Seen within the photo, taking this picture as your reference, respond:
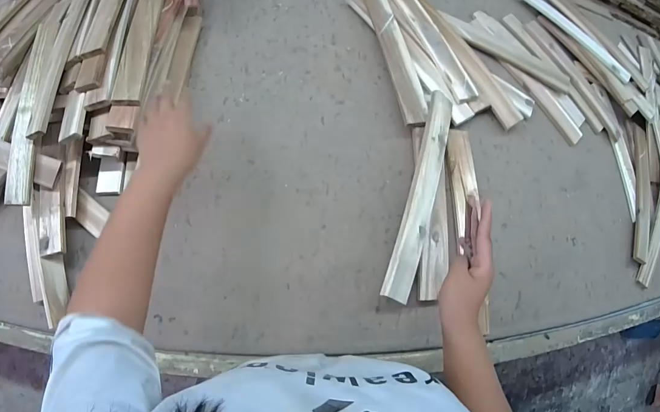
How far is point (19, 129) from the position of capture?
468mm

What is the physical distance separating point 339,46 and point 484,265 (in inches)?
20.88

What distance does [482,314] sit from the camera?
1.894 feet

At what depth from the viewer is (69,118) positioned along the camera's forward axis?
0.49 metres

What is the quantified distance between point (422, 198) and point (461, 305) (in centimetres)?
20.9

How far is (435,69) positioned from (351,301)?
1.534ft

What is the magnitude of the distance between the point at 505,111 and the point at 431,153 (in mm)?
227

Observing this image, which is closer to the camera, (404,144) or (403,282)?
(403,282)

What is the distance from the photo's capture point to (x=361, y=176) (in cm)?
64.5

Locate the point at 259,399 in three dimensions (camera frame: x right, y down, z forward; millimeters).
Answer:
(-52, 155, 266)

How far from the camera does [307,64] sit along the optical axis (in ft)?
2.32

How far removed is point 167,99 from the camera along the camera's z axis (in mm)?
462

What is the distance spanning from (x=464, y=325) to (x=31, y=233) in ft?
2.27

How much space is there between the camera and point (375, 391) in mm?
315

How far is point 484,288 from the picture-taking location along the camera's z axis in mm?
412

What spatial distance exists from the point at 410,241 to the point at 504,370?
4.339ft

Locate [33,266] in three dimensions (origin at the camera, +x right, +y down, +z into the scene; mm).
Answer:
(-512, 111, 496)

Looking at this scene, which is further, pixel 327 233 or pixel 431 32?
pixel 431 32

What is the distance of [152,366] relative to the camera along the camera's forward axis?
0.986 ft

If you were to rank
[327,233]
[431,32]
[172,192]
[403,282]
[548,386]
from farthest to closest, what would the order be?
[548,386] → [431,32] → [327,233] → [403,282] → [172,192]

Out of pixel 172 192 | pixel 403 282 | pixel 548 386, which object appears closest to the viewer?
pixel 172 192

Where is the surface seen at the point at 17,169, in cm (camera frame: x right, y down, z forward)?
(-51.8, -6.2, 45.9)

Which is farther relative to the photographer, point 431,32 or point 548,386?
point 548,386
